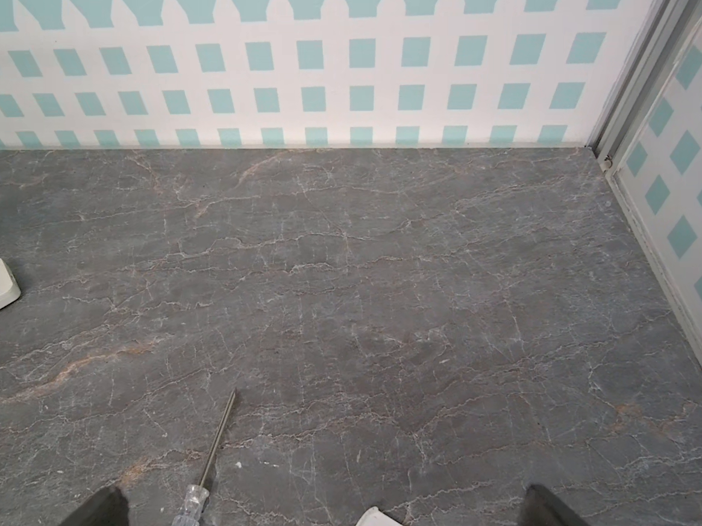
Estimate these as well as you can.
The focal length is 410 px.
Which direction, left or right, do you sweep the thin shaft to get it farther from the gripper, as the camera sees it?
left
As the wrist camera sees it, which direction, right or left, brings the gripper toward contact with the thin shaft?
left
